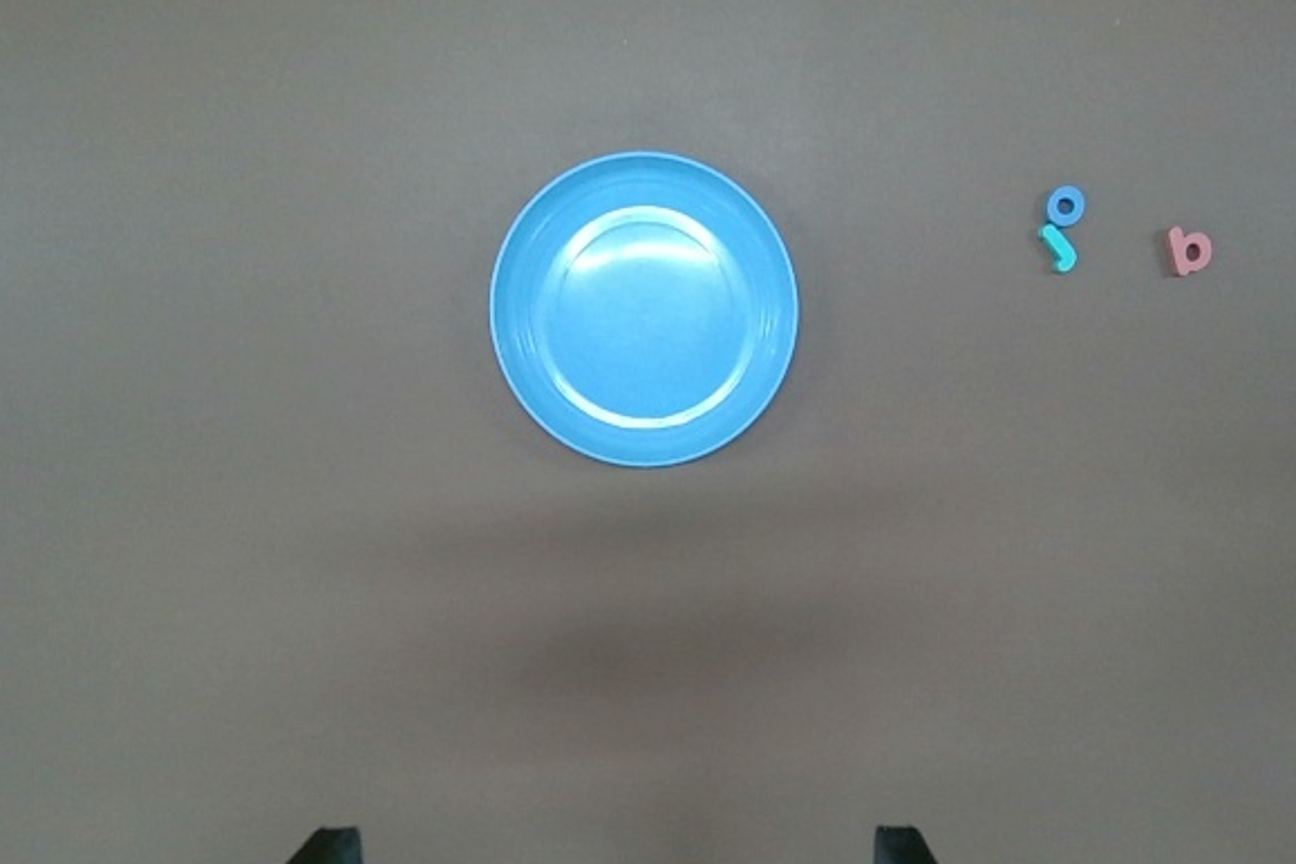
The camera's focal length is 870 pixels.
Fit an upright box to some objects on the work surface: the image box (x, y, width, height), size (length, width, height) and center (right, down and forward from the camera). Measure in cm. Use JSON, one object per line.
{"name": "blue plate", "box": [490, 152, 309, 314], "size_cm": [19.3, 19.3, 1.8], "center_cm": [-0.2, -7.7, 58.0]}

